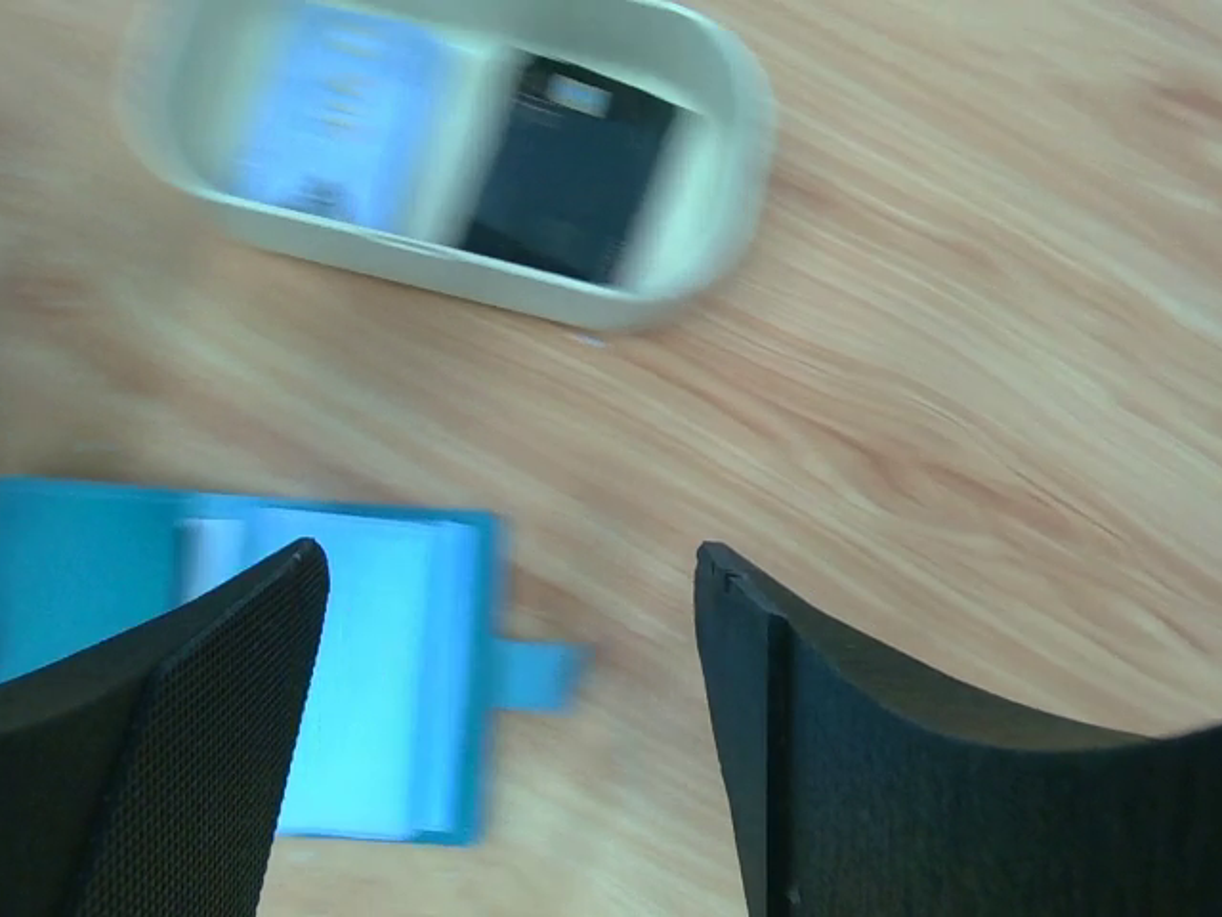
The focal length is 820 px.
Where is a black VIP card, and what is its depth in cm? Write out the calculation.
Location: (587, 128)
Endpoints: (498, 149), (642, 200)
Size in pixels = √((642 - 498)² + (200 - 149)²) = 153 px
Real size ≈ 5.3 cm
Depth = focal length × real size / size in pixels = 820 × 5.3 / 153 = 28.4 cm
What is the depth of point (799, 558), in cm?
27.5
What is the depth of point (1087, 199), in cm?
29.9
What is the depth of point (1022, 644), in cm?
27.3
